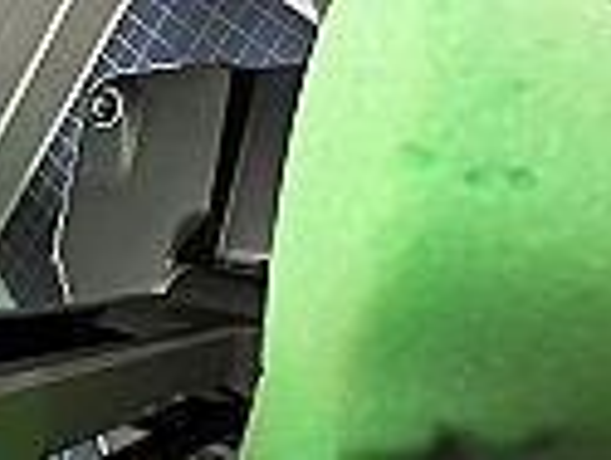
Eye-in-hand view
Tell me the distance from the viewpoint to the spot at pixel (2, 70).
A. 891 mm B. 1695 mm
A
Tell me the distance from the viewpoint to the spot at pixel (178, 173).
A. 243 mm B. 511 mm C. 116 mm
B
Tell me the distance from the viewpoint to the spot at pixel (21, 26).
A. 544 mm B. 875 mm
B
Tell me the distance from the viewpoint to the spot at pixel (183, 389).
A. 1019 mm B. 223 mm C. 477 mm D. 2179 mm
B
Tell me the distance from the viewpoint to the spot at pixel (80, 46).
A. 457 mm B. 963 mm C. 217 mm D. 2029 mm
B
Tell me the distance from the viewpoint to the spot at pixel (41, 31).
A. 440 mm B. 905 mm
B
